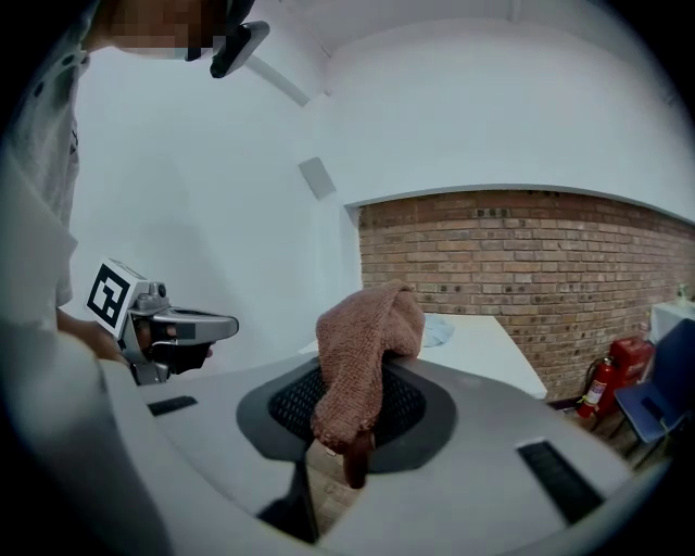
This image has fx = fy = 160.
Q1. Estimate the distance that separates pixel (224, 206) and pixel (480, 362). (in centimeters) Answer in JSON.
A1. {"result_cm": 107.3}

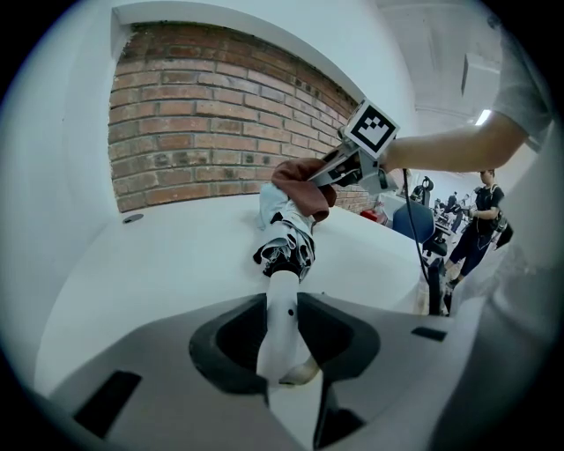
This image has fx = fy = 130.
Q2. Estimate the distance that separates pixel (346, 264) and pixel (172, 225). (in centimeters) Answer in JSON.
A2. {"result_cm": 38.6}

